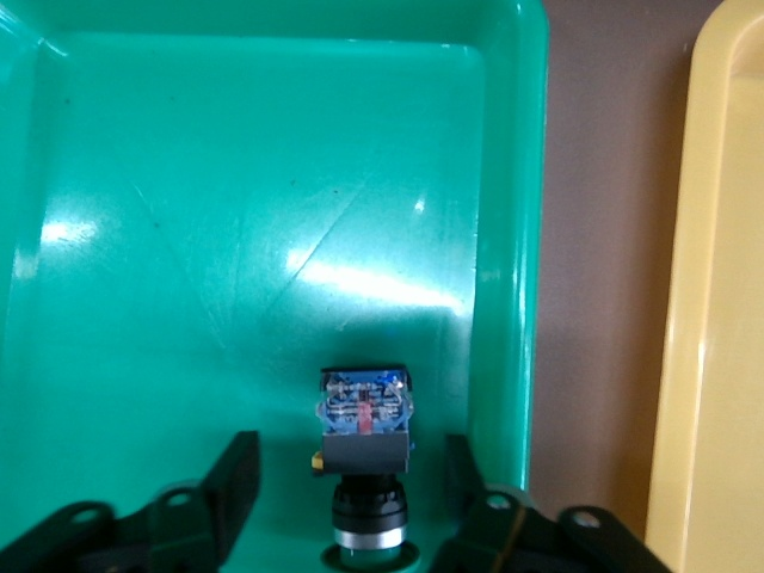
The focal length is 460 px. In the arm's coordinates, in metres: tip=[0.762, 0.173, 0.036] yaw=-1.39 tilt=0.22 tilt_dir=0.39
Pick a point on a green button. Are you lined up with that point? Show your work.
Green button: pixel (364, 460)
Where the gripper would land: (357, 449)
Offset right in the picture ~ 0.003 m
Offset up in the picture ~ -0.004 m
Picture right, in the arm's axes = (cos(yaw), sin(yaw)) = (cos(-1.39), sin(-1.39)) = (0.180, -0.984)
Picture up, in the arm's axes = (-sin(yaw), cos(yaw)) = (0.984, 0.180)
Move = offset right * picture right + offset up * picture up = 0.003 * (0.180, -0.984) + (-0.004) * (0.984, 0.180) = (-0.003, -0.004) m
New position = tip + move = (0.762, 0.173) + (-0.003, -0.004) = (0.759, 0.169) m
Distance to move = sqrt((-0.003)**2 + (-0.004)**2) = 0.005 m
Lined up (within 0.02 m)? 0.005 < 0.02, so yes
